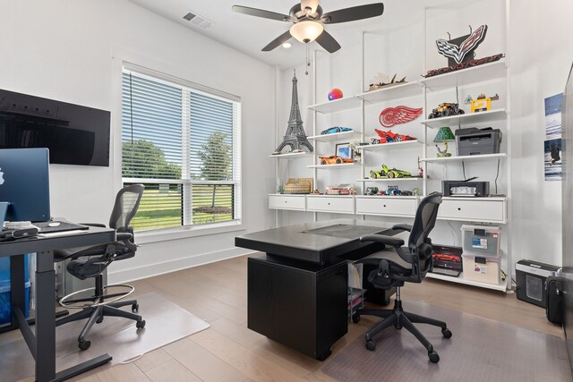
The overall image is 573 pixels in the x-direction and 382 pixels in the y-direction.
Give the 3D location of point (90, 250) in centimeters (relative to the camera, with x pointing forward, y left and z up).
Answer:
(205, 141, -43)

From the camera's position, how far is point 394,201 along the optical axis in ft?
11.4

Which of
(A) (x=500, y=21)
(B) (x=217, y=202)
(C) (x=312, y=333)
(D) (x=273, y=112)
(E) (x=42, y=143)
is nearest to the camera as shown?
(C) (x=312, y=333)

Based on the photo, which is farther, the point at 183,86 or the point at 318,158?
the point at 318,158

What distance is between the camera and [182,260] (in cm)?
375

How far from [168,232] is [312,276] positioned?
2.63m

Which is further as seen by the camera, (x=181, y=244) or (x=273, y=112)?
(x=273, y=112)

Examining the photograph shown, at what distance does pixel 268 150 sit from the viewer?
16.5 feet

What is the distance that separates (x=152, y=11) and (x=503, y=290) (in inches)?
196

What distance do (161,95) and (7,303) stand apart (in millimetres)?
2605

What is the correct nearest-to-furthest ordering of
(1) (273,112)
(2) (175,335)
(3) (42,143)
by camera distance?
1. (2) (175,335)
2. (3) (42,143)
3. (1) (273,112)

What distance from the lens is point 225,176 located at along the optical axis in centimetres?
443

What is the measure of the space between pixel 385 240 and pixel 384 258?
21 cm

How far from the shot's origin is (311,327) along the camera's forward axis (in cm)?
165

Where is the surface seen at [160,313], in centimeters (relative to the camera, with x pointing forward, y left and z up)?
(243, 107, -105)

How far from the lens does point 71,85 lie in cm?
288

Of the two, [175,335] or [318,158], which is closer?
[175,335]

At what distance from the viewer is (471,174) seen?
3350mm

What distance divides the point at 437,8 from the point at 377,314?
3578 millimetres

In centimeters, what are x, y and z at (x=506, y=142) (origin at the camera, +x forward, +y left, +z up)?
(311, -241, 53)

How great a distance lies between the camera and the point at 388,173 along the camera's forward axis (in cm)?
363

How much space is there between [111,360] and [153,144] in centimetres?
249

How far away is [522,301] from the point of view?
8.64ft
